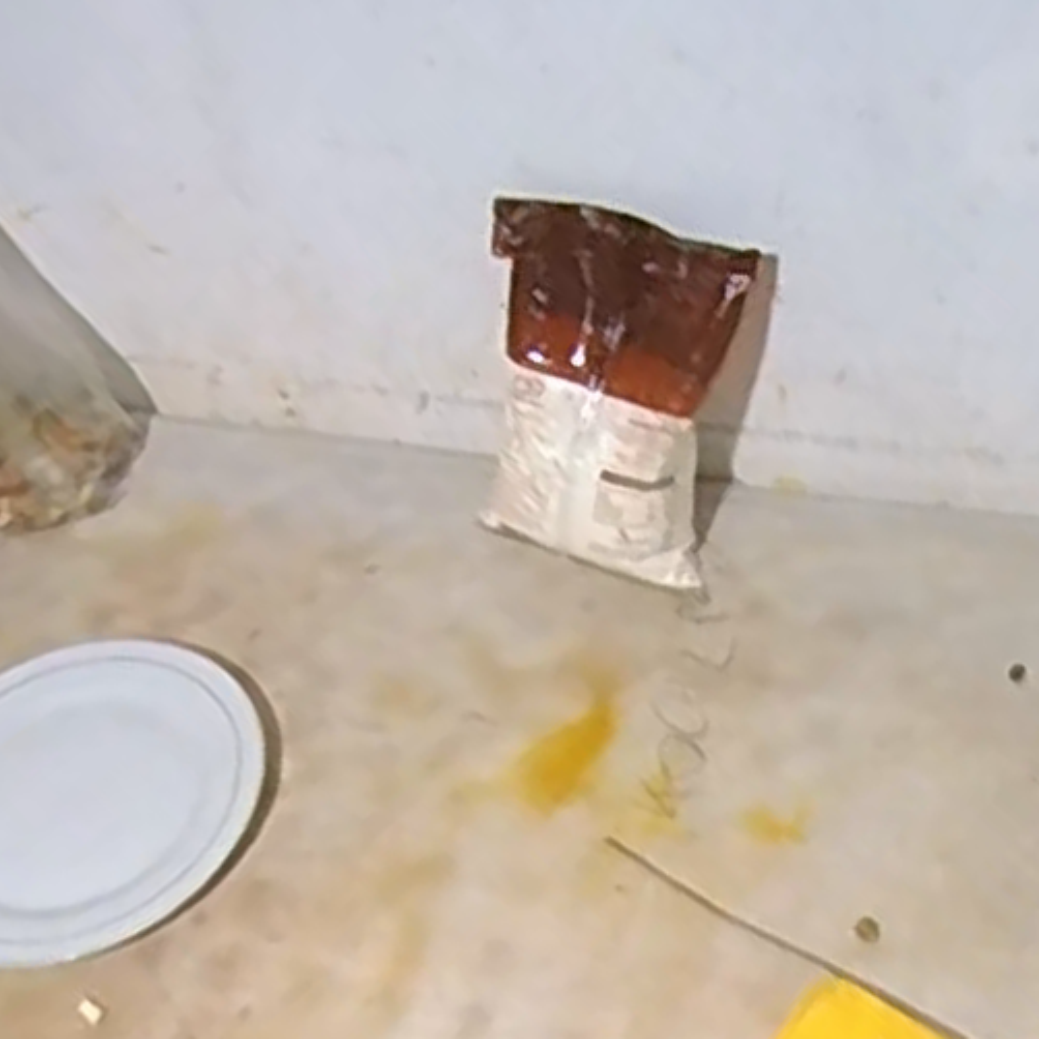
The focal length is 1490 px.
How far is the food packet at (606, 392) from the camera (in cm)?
96.5
